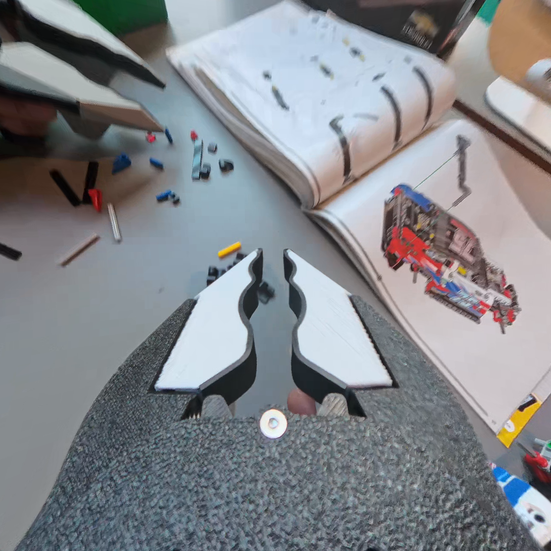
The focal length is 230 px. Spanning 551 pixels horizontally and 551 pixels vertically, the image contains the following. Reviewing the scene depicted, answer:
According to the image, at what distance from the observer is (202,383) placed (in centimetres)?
6.4

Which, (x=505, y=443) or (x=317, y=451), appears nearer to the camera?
(x=317, y=451)

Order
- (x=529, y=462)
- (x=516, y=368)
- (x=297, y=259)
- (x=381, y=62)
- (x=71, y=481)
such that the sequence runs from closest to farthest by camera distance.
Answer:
(x=71, y=481)
(x=297, y=259)
(x=529, y=462)
(x=516, y=368)
(x=381, y=62)

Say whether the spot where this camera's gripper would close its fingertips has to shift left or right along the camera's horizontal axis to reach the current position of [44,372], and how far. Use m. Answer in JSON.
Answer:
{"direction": "left", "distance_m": 0.184}

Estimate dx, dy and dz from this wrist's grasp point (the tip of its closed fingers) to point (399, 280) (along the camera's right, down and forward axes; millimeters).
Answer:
(113, 19, 58)

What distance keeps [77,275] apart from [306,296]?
0.220 meters

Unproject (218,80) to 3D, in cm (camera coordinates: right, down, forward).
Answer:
(-5.7, -19.7, 23.4)

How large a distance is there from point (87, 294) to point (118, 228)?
6.6cm

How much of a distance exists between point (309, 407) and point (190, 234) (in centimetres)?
18.6

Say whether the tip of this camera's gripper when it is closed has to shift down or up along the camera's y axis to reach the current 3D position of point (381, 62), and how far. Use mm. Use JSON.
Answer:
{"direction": "up", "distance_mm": 210}

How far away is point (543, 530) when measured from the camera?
13.4 centimetres

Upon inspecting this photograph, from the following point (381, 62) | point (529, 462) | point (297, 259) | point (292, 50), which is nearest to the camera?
point (297, 259)

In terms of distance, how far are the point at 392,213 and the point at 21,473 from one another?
1.160 ft

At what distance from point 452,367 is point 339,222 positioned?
161 millimetres

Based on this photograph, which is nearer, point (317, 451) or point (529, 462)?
point (317, 451)

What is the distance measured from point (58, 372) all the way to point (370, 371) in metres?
0.239

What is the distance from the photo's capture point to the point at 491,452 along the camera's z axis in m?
0.188

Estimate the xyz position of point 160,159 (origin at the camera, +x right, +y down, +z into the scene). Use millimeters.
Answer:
(-122, -122, 245)

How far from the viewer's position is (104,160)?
0.241 meters

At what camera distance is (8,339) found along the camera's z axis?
0.623 ft

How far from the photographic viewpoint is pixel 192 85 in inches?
10.45

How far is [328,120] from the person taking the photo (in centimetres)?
21.5

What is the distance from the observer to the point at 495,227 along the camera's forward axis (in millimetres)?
236

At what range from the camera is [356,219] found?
0.205 m

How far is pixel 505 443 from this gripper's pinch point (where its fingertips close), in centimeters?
24.5

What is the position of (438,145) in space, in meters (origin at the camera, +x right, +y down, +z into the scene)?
(0.163, -0.130, 0.231)

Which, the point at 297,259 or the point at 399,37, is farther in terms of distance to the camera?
the point at 399,37
